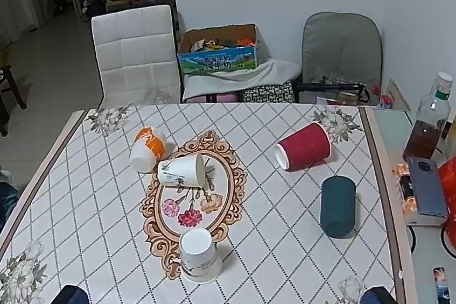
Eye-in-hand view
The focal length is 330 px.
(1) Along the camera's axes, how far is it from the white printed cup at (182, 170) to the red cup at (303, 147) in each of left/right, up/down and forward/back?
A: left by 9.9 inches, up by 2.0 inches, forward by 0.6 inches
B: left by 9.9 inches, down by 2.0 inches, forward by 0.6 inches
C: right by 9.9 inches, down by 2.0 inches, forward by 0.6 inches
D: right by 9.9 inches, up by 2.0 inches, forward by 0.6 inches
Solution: D: right by 9.9 inches, up by 2.0 inches, forward by 0.6 inches
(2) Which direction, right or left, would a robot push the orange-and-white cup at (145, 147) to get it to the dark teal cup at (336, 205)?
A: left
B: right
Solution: B: right
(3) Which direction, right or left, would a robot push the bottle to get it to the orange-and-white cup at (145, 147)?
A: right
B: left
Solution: B: left
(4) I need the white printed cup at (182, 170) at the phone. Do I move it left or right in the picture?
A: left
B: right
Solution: B: right
